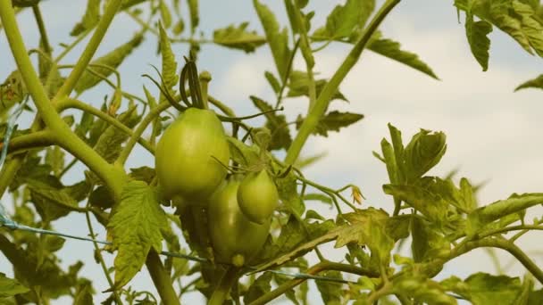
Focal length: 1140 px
Measured along its longest side, the larger of the serrated leaf @ 135,229 and the tomato cluster is the tomato cluster.
The real-world width of the unripe tomato @ 192,155 is close to 4.7 centimeters.
Measured across, the serrated leaf @ 135,229 comes to 3.5 centimeters.
